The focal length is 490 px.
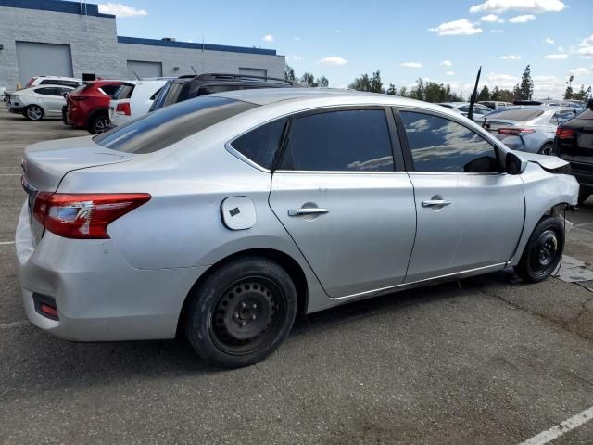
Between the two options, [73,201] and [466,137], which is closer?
[73,201]

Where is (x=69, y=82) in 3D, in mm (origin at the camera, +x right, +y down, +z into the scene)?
(-10134, -6254, 21781)

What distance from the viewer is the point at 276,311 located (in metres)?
3.04

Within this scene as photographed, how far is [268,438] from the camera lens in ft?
7.93

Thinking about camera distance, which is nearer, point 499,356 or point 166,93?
point 499,356

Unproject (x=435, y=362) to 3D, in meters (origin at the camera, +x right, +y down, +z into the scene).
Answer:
(0.90, 0.91, 3.17)

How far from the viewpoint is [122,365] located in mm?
2971

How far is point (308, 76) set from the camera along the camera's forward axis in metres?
77.7

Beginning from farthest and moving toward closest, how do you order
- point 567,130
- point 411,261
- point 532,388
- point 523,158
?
point 567,130
point 523,158
point 411,261
point 532,388

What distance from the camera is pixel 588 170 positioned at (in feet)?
23.4

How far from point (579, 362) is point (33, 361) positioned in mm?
3501

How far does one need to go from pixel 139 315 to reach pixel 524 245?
3.32m

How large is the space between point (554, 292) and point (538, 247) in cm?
43

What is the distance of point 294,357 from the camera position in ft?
10.4

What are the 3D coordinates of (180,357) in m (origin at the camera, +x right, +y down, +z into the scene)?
(-0.73, 0.85, 3.08)

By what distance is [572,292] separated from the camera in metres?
4.45

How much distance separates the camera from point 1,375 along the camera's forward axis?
9.18 ft

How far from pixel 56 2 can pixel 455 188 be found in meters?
38.9

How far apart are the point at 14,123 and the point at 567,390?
21.0 metres

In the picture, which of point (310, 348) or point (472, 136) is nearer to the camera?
point (310, 348)

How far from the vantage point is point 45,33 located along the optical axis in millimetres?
34750

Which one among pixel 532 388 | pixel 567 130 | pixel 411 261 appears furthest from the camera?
pixel 567 130

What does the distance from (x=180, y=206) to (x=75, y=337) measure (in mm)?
865
